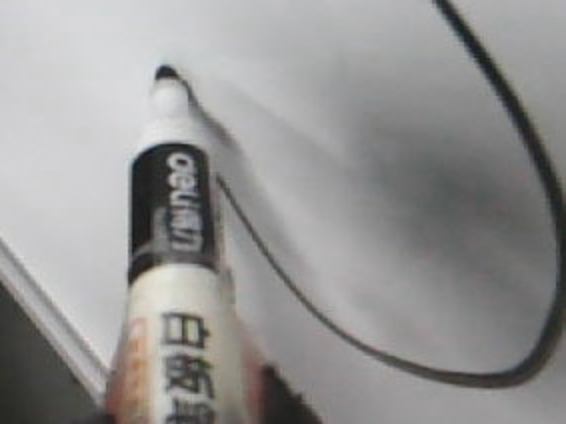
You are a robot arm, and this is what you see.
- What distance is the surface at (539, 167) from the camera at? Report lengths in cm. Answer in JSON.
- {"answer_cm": 13.3}
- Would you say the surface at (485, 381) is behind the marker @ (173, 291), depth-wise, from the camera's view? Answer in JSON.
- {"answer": true}
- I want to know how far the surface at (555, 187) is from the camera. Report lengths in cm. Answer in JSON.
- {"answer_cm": 13.3}
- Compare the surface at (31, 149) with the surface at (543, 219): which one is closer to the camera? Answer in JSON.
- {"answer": "surface at (543, 219)"}
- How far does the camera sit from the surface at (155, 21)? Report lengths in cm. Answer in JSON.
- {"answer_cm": 18.0}
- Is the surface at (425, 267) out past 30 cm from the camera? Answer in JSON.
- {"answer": false}
